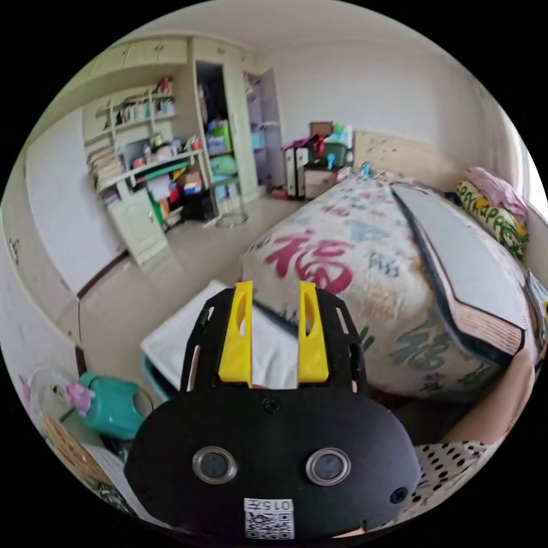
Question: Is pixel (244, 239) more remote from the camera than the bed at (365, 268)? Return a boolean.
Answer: True

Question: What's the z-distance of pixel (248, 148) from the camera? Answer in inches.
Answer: 84.2 inches.

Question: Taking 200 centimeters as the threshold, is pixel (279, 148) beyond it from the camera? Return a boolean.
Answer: True

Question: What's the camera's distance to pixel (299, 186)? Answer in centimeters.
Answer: 232.3 centimeters.

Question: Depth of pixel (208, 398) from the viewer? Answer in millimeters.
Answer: 46 millimeters.

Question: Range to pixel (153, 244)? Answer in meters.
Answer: 1.605 meters.

